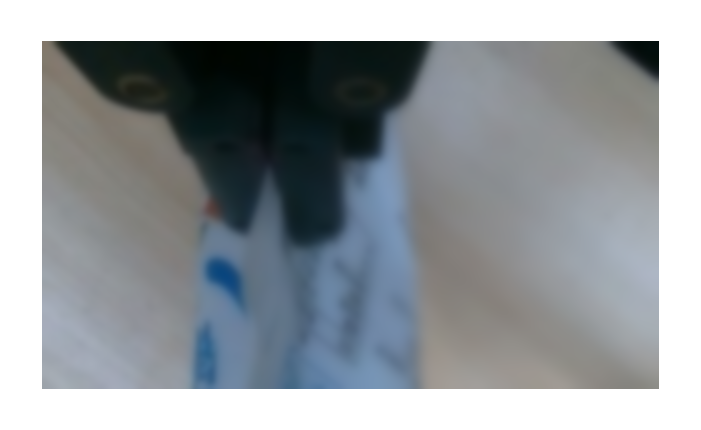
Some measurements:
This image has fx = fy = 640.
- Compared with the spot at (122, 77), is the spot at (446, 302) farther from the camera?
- yes
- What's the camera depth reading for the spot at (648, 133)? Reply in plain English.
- I'd say 23.5 cm.
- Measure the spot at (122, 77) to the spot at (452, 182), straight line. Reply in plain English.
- It's about 17.2 cm.
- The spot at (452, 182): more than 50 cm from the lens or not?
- no
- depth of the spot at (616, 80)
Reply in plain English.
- The spot at (616, 80) sits about 23.5 cm away.
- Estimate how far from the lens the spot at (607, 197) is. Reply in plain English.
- I'd estimate 23.4 cm.
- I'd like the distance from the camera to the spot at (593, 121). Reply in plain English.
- Looks like 23.4 cm.
